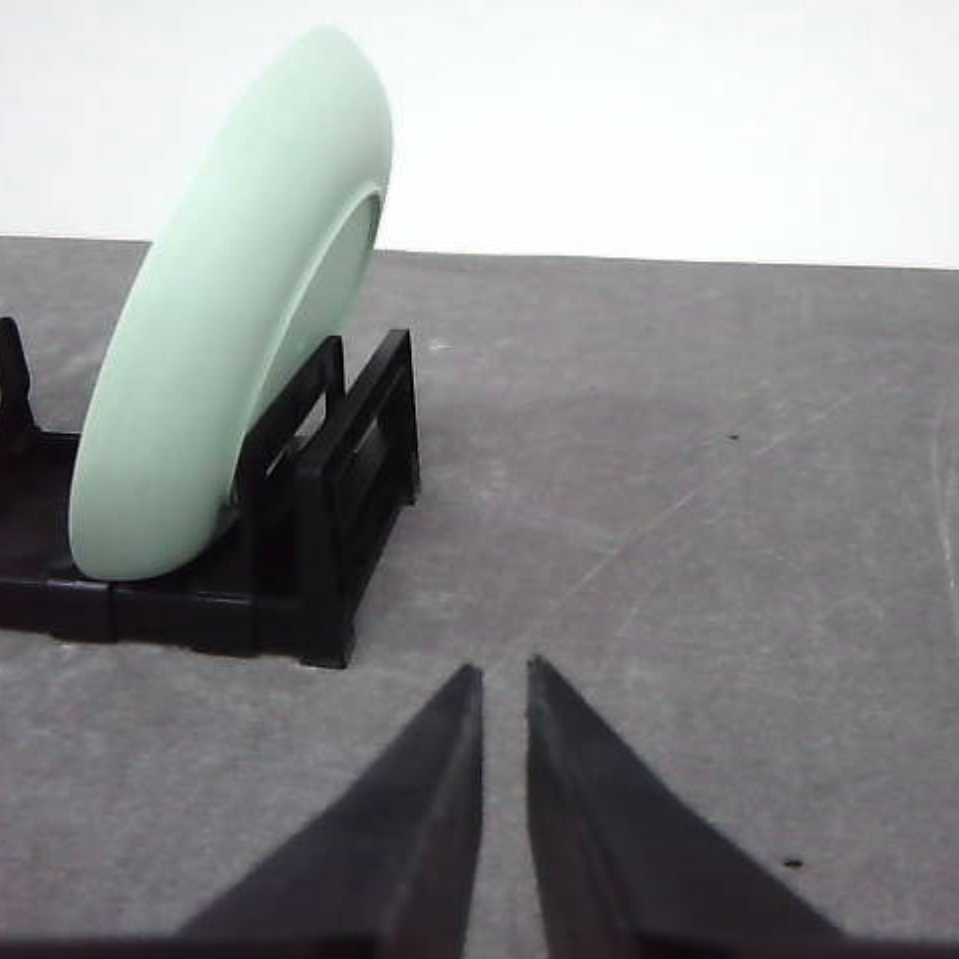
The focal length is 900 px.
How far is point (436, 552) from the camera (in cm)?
36.8
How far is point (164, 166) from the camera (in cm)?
70.9
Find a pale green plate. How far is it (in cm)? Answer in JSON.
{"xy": [256, 264], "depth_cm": 23.4}
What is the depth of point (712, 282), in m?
0.655
